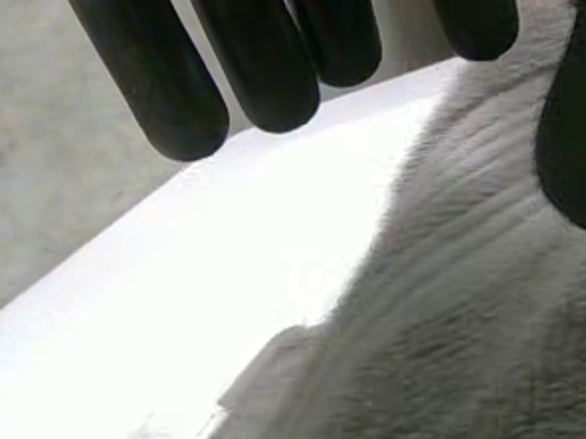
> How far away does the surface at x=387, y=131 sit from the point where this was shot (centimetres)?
Around 55.0 centimetres
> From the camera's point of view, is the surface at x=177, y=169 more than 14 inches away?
Yes
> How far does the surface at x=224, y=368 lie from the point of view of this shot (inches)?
Around 13.5 inches
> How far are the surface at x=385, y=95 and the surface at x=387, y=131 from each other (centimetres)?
Around 13.2 centimetres
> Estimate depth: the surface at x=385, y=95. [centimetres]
Around 67.3 centimetres
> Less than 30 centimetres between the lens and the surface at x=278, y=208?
No
